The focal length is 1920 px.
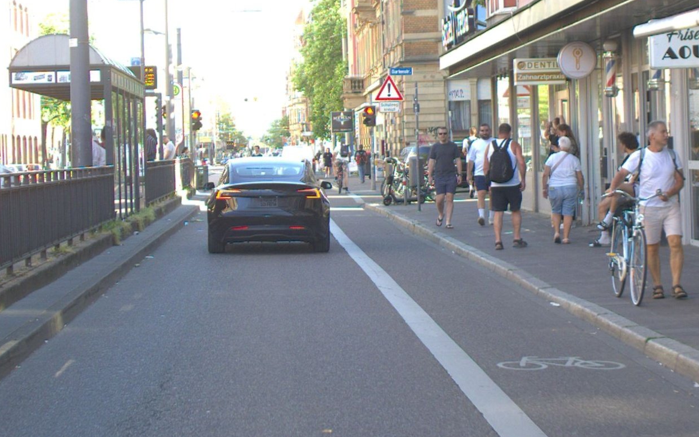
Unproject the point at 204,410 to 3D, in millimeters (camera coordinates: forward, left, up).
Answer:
(11331, 854, -1121)

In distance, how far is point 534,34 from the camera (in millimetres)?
31865

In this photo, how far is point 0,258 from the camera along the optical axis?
16.3 meters

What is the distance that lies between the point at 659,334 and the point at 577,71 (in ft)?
60.9

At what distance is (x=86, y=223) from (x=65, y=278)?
4.04 meters

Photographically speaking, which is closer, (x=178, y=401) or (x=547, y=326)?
(x=178, y=401)

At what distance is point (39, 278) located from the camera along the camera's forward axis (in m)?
18.1

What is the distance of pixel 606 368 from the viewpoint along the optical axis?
1352cm

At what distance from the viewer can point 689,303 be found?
57.8 ft

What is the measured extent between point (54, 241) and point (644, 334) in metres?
7.47

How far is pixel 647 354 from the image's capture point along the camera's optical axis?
1449 cm

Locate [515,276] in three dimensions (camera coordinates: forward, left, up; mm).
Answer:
(22914, -1971, -678)

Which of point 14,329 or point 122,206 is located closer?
point 14,329

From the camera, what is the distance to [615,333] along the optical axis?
15937 mm

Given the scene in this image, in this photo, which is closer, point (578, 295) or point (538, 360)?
point (538, 360)

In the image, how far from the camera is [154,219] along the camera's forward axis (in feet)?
109

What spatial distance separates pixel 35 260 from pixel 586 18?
1127 centimetres

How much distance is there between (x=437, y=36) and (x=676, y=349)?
6027 cm

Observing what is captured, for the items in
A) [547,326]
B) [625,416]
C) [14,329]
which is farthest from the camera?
[547,326]

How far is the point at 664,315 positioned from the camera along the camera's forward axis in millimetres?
16613

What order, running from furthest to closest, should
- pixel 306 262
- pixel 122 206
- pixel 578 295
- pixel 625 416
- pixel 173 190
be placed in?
pixel 173 190, pixel 122 206, pixel 306 262, pixel 578 295, pixel 625 416

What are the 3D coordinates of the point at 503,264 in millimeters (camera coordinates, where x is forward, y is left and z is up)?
(24983, -1984, -590)

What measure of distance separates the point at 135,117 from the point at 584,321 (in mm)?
15790
